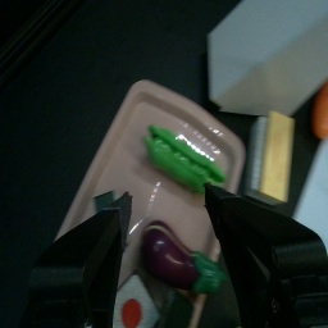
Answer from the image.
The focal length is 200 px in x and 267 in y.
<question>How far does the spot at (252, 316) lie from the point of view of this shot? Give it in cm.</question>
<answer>That's 9.8 cm.</answer>
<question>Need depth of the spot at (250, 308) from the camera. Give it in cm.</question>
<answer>9.9 cm or so.</answer>
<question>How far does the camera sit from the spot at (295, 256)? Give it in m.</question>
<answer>Looks like 0.072 m.</answer>
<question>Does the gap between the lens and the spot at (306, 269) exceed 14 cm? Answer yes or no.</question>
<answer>No</answer>
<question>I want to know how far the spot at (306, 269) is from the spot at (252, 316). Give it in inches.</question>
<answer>Close to 1.5 in.</answer>
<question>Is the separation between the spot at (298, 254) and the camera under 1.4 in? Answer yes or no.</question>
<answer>No</answer>
